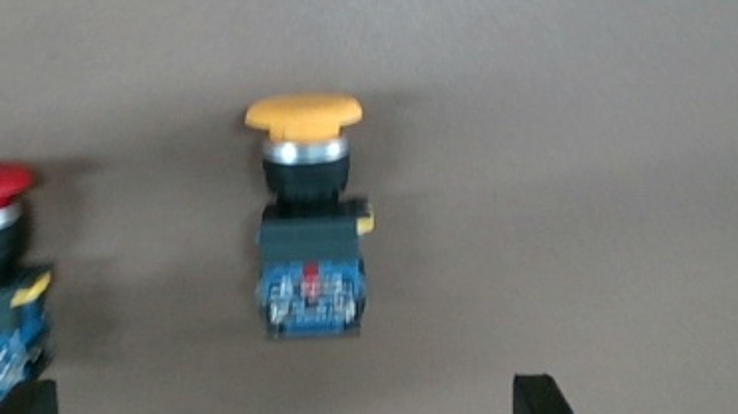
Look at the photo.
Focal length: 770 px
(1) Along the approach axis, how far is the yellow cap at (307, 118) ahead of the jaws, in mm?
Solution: 100 mm.
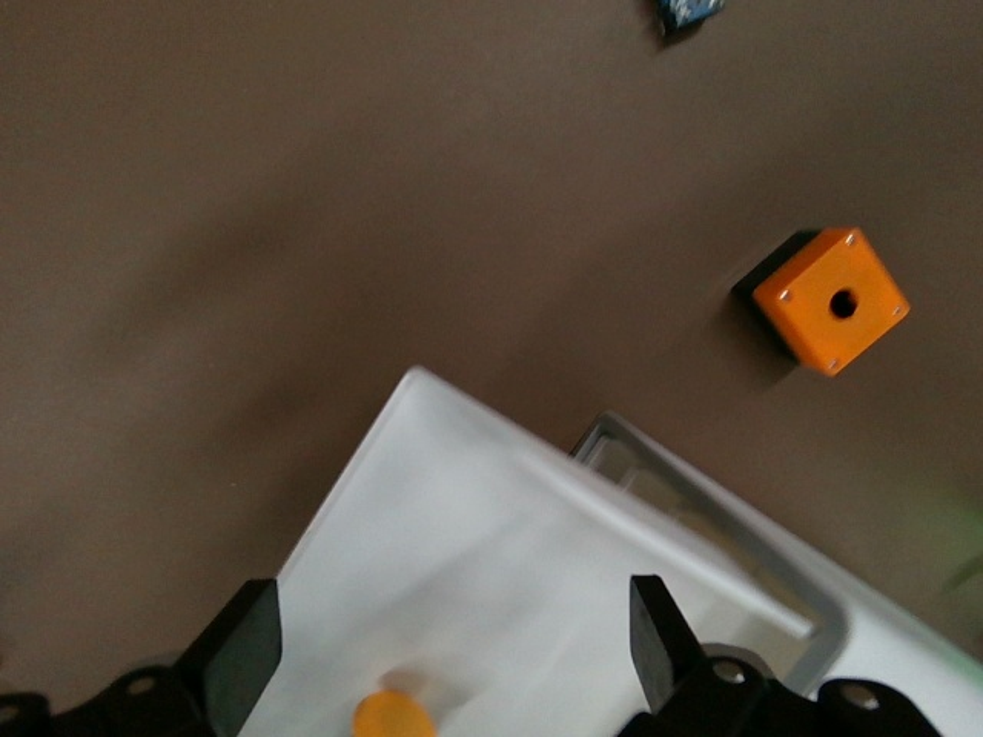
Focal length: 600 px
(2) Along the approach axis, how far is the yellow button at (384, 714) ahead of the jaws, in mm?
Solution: 80 mm.
